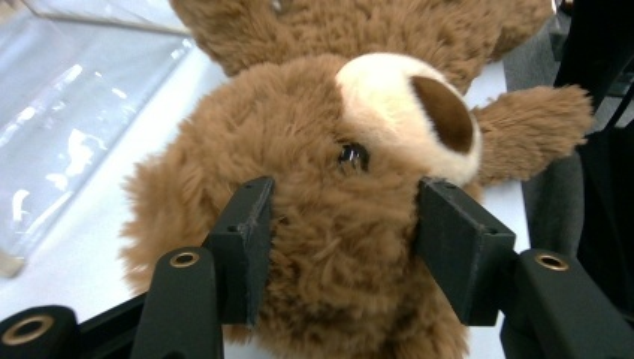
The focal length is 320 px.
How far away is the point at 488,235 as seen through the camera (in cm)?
6.8

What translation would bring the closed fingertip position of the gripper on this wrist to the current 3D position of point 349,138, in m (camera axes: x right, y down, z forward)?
(0.002, -0.022, 0.011)

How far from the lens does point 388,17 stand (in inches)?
7.24

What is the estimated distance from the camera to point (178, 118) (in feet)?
0.840

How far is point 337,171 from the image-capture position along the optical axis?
0.103 meters

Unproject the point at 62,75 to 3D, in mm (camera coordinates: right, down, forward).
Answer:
(-232, -95, 294)

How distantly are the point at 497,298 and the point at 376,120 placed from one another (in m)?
0.076

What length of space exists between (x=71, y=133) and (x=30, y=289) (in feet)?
0.401

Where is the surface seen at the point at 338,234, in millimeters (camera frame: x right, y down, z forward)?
(7, 16, 92)

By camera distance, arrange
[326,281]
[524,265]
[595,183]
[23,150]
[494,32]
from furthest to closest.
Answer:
[595,183] → [23,150] → [494,32] → [326,281] → [524,265]

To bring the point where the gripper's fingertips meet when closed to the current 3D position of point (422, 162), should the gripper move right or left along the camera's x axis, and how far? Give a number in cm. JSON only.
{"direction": "right", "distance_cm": 2.4}

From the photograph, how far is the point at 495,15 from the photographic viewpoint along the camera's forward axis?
0.194 meters

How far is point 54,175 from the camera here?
23.5 cm

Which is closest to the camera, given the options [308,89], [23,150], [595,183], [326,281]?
[326,281]

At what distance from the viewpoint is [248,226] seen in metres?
0.073

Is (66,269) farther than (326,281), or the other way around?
(66,269)

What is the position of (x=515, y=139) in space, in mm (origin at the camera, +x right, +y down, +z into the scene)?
(109, -21, 175)

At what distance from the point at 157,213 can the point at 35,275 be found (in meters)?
0.163

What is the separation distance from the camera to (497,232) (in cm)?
6.9

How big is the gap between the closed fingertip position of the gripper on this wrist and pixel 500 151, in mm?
113

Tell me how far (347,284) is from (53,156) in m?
0.264

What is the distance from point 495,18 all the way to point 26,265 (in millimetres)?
327

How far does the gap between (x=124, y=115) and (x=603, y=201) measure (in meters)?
0.409

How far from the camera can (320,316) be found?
94 mm

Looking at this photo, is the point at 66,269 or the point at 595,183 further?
the point at 595,183

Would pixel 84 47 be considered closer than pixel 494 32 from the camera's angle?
No

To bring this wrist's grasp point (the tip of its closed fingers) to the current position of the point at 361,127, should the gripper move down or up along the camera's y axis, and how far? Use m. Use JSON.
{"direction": "up", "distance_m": 0.026}
